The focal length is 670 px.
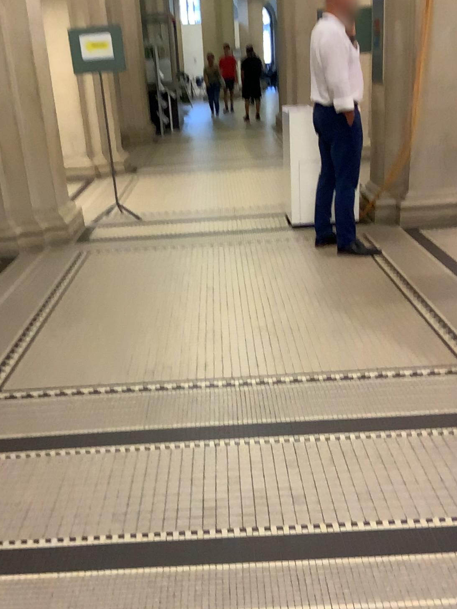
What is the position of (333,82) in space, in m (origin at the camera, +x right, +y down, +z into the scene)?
(0.73, -1.55, 4.71)

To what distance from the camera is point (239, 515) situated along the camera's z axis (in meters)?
2.19

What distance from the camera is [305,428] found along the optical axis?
2.67 meters

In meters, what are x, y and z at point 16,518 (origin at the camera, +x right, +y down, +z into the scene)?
(-0.71, 0.72, 2.23)

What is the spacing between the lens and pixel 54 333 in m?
3.73

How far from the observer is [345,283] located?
4.19m

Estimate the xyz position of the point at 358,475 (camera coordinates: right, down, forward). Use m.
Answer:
(0.46, 0.60, 2.36)

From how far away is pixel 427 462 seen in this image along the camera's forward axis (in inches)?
95.0

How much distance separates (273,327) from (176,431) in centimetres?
110

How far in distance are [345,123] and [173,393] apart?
271cm

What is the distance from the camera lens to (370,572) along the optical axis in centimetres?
193

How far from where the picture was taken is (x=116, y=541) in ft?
6.92

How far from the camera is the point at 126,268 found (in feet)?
15.6

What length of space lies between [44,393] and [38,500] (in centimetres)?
81

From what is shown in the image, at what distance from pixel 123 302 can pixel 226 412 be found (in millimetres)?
1515

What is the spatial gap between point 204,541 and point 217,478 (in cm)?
33

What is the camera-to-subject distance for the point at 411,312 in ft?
12.2
